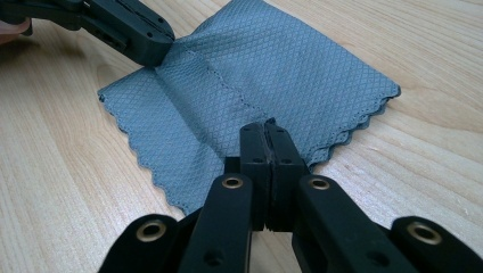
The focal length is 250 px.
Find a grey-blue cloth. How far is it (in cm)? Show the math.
Location: (255, 69)
Endpoints: (150, 168), (334, 43)
Size in pixels = sqrt((334 - 150)^2 + (168 - 43)^2) = 222 px
Real size ≈ 11.0 cm
Distance from the camera = focal length * real size / size in pixels = 250 * 11.0 / 222 = 12.4 cm
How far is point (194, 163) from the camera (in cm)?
10.6
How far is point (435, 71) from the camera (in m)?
0.141
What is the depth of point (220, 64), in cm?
13.7
